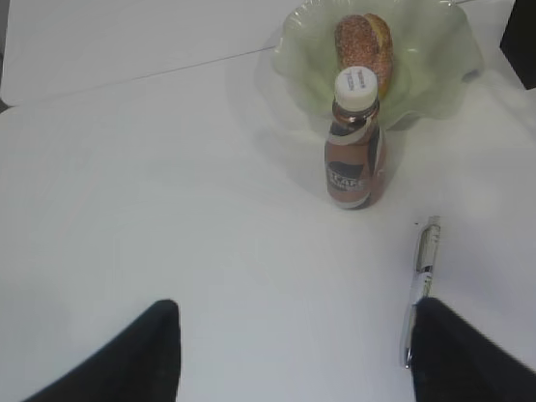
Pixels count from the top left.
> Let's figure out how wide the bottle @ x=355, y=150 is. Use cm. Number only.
4.6
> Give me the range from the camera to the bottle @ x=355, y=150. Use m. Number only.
0.397
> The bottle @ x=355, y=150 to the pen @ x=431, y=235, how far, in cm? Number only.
12.3
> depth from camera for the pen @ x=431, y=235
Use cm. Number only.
45.4
